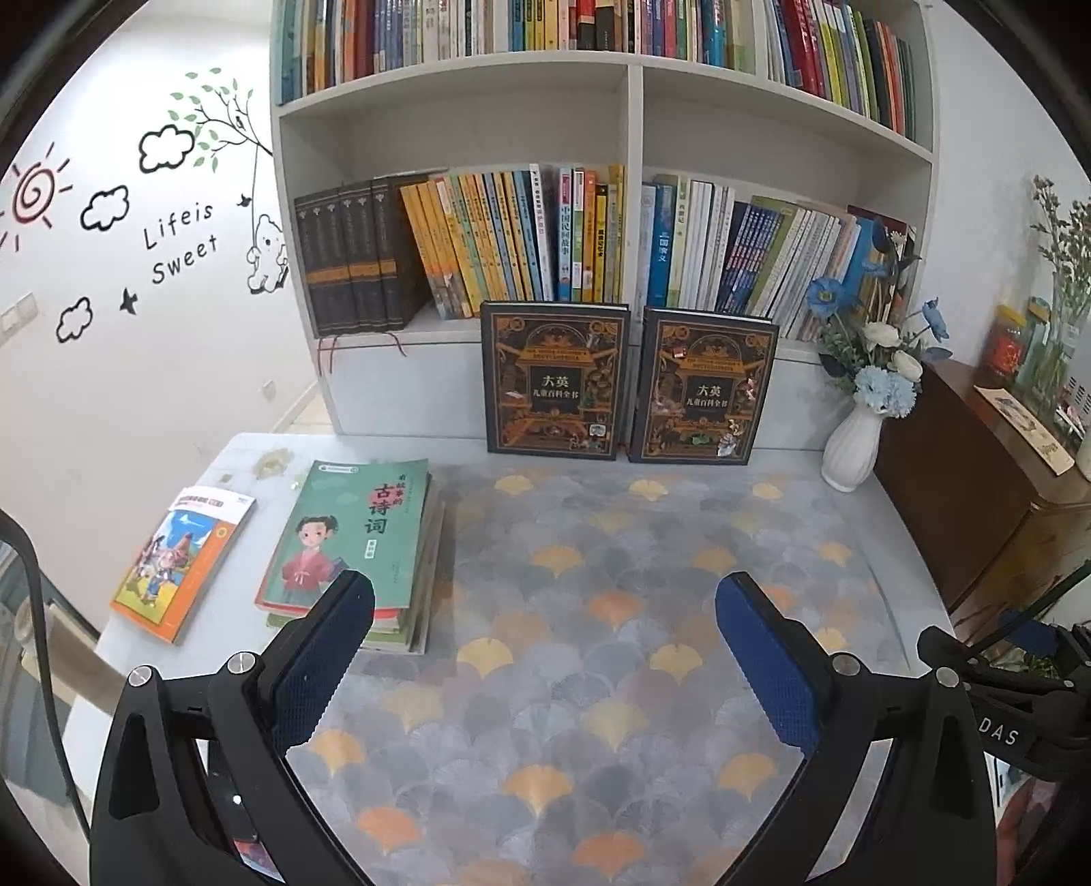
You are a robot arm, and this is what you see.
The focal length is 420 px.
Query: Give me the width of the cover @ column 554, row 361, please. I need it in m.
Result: 0.193 m wide.
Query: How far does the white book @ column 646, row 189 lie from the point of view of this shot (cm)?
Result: Approximately 46.3 cm.
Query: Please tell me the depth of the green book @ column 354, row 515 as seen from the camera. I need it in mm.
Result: 448 mm or so.
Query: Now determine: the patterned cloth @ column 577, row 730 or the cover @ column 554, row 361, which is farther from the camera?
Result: The cover is the farther one.
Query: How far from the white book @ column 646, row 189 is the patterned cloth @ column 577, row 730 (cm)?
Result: Straight line: 62.9 cm.
